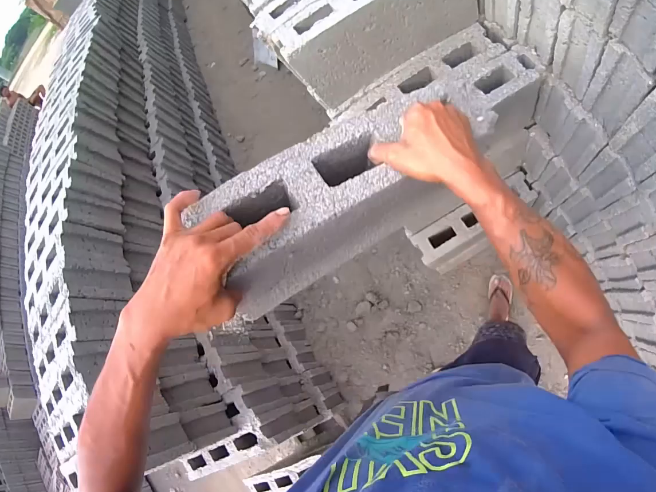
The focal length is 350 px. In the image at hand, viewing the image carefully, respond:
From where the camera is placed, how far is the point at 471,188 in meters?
0.315

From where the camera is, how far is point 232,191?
35.7cm

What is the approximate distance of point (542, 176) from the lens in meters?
0.827

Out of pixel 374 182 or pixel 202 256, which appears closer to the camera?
pixel 202 256

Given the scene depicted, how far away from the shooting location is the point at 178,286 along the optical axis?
277 millimetres

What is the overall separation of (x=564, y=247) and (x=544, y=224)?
1.26 inches

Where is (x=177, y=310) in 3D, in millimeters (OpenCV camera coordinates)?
(-129, 52, 277)

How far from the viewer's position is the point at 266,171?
36.5 centimetres

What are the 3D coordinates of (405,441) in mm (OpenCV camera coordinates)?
(64, 178, 279)

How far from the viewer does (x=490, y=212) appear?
0.311 metres

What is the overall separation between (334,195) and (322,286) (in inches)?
42.57

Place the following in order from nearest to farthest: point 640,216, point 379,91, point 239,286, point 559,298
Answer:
point 559,298
point 239,286
point 640,216
point 379,91

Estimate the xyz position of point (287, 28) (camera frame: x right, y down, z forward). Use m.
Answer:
(-0.094, -0.402, 0.567)

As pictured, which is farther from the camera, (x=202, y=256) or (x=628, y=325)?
(x=628, y=325)

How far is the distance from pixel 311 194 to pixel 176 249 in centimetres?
14.4

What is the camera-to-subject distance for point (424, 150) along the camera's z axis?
0.331 meters

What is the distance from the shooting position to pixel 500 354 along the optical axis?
0.617 m

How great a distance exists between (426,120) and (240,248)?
0.217m

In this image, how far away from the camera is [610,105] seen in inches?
16.95

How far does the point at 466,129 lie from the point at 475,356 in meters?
0.473

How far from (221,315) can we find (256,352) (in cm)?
84.1

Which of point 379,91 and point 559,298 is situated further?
point 379,91

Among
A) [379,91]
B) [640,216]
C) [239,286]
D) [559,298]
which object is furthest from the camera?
[379,91]
